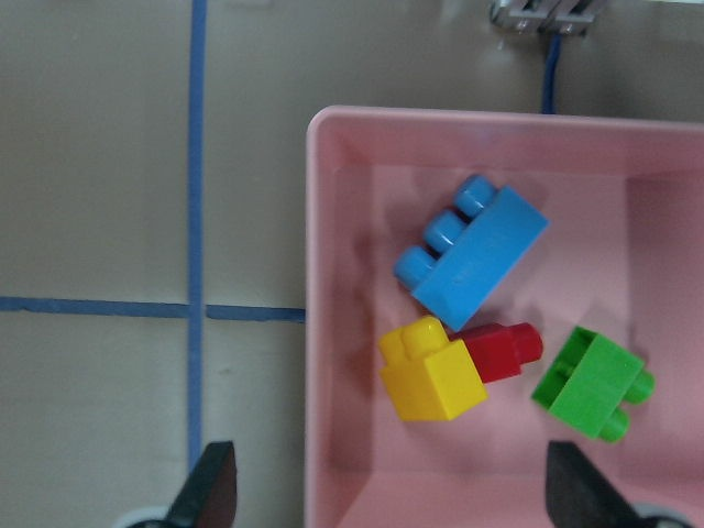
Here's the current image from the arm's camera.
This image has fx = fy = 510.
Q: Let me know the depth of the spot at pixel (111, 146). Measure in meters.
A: Maybe 0.355 meters.
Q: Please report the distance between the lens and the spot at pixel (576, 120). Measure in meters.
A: Its depth is about 0.255 meters.
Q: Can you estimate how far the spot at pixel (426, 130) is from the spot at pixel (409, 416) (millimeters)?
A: My estimate is 176 millimeters.
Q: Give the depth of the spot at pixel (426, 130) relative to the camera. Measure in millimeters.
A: Its depth is about 275 millimeters.
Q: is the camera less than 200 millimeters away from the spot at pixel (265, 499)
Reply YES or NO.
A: NO
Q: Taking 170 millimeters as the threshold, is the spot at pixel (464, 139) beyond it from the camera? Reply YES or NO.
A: YES
